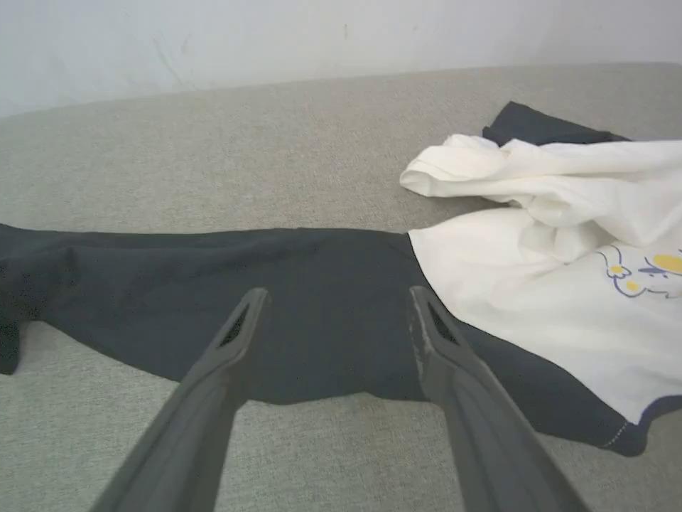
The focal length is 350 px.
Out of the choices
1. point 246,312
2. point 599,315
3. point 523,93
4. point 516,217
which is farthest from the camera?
point 523,93

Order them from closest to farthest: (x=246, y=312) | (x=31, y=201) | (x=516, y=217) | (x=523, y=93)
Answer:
(x=246, y=312), (x=516, y=217), (x=31, y=201), (x=523, y=93)

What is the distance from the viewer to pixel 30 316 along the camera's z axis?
8.73 inches

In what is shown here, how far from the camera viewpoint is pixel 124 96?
1.748ft

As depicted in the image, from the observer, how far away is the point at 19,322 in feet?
0.729

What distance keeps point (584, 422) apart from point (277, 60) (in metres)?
0.570

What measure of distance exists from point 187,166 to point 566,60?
689mm

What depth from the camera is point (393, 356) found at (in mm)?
218

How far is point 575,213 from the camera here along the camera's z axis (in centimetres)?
21.9

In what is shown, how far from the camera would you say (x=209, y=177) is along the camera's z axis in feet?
0.990

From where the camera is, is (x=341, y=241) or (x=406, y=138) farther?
(x=406, y=138)

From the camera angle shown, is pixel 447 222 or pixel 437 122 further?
pixel 437 122

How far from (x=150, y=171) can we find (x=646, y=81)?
62.6cm

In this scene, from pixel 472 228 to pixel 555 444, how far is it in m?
0.141

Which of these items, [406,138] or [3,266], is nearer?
[3,266]

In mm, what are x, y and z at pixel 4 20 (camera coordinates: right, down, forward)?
(-426, -298, 419)

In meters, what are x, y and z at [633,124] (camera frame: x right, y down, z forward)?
(0.328, -0.148, 0.371)

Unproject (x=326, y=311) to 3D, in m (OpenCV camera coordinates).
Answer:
(-0.010, 0.037, 0.232)

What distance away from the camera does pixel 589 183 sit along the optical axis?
0.228 meters

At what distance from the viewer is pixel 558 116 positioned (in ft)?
1.222

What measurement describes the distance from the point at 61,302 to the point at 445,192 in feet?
0.878

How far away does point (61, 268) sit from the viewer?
8.73 inches
